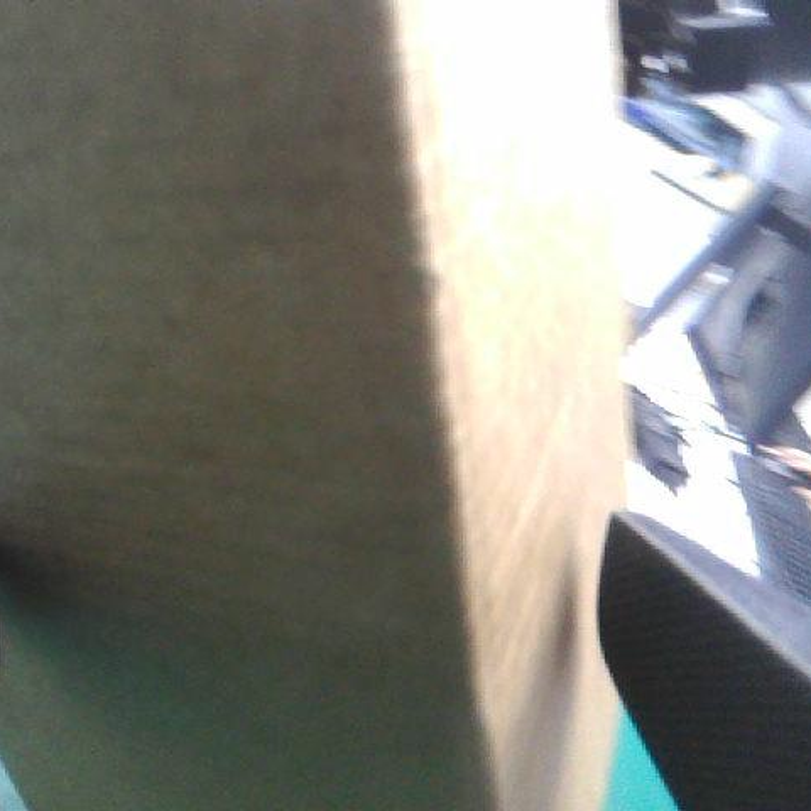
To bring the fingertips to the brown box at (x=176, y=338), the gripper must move 1.3cm to the left, 4.5cm up and 2.2cm back.
